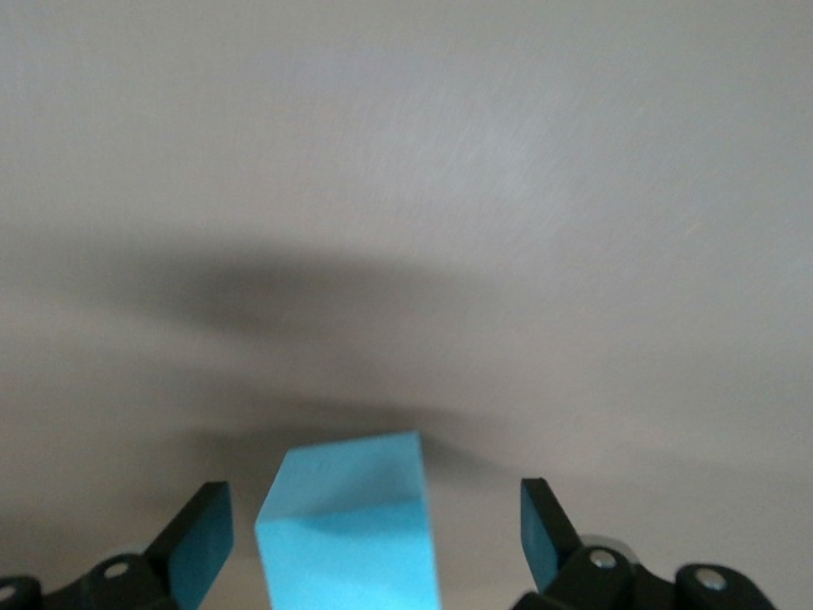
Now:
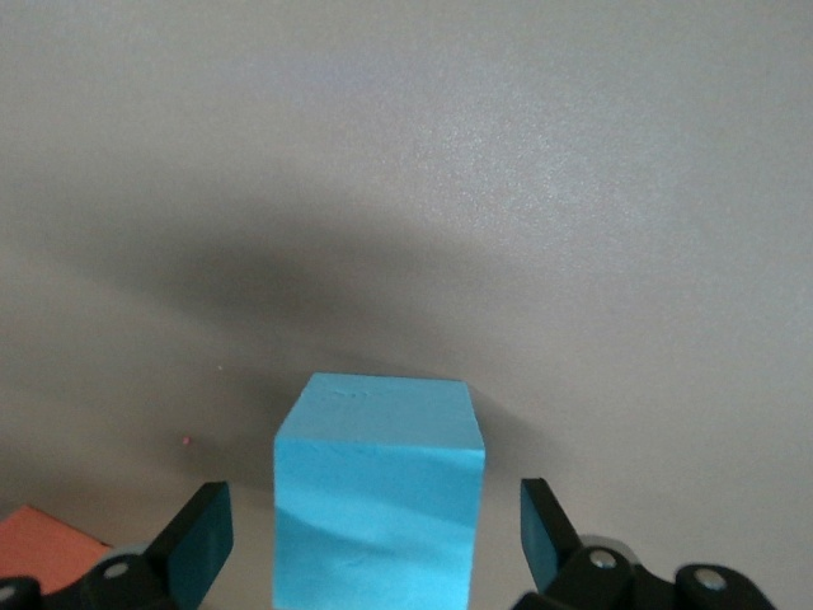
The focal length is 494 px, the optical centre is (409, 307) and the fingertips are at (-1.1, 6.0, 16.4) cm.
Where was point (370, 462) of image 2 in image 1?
[335, 530]
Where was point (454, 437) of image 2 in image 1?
[402, 494]
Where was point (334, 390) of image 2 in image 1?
[304, 465]
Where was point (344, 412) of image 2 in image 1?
[312, 485]
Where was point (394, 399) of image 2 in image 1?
[355, 465]
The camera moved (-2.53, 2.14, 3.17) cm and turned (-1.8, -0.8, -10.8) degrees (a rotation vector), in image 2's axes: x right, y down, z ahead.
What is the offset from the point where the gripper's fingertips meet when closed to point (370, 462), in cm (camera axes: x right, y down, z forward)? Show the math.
Same point in image 1: (335, 530)
Lens distortion: small
Corrected for the turn = (335, 530) rotated by (1.8, 0.8, 10.8) degrees = (305, 494)
Parallax in x = 305 - 370 = -65 px
Pixels from centre = 305 - 409 = -104 px
Depth = (focal length * move right - pixels from centre * move ahead) / parallax = (494 * (-2.53) - (-104) * 3.17) / (-65) = (-1249.82 - (-329.68)) / (-65) = -920.14 / (-65) = 14.2 cm
Right of the camera = (x - centre x) * depth / focal length = (370 - 409) * 14.2 / 494 = -1.1 cm
Down from the camera = (y - centre y) * depth / focal length = (462 - 307) * 14.2 / 494 = 4.5 cm
From the fingertips = (right, down, depth) - fingertips = (-1.1, 4.5, 14.2) - (-1.1, 6.0, 16.4) = (0.0, -1.5, -2.2) cm
Is that point where the fingertips would close? maybe
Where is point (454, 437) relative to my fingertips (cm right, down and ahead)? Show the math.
Same point in image 1: (402, 494)
Lens distortion: small
Corrected for the turn = (402, 494) rotated by (1.8, 0.8, 10.8) degrees = (376, 473)
Parallax in x = 376 - 454 = -78 px
Pixels from centre = 376 - 409 = -33 px
Depth = (focal length * move right - pixels from centre * move ahead) / parallax = (494 * (-2.53) - (-33) * 3.17) / (-78) = (-1249.82 - (-104.61)) / (-78) = -1145.21 / (-78) = 14.7 cm
Right of the camera = (x - centre x) * depth / focal length = (454 - 409) * 14.7 / 494 = 1.3 cm
Down from the camera = (y - centre y) * depth / focal length = (437 - 307) * 14.7 / 494 = 3.9 cm
From the fingertips = (right, down, depth) - fingertips = (1.3, 3.9, 14.7) - (-1.1, 6.0, 16.4) = (2.4, -2.1, -1.7) cm
Is that point where the fingertips would close? no
